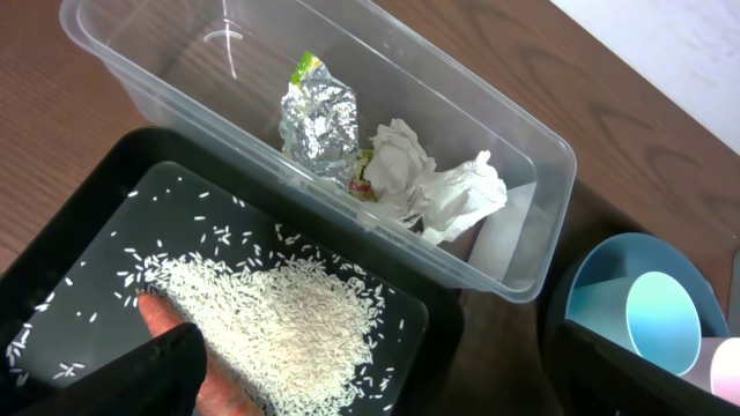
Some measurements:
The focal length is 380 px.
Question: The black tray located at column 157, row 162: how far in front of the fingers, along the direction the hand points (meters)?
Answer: 0.186 meters.

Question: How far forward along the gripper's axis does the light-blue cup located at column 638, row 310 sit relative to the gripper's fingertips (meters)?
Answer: 0.174 meters.

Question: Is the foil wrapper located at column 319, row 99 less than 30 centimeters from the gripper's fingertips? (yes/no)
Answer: Yes.

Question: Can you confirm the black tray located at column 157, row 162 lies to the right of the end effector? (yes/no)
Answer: No.

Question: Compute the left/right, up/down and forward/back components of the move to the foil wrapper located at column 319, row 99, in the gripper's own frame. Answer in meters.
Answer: Left: 0.040 meters, then up: 0.021 meters, then forward: 0.221 meters.

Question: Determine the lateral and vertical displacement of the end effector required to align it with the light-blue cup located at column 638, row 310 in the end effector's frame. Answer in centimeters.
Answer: Right: 22.5 centimeters, then down: 14.3 centimeters.

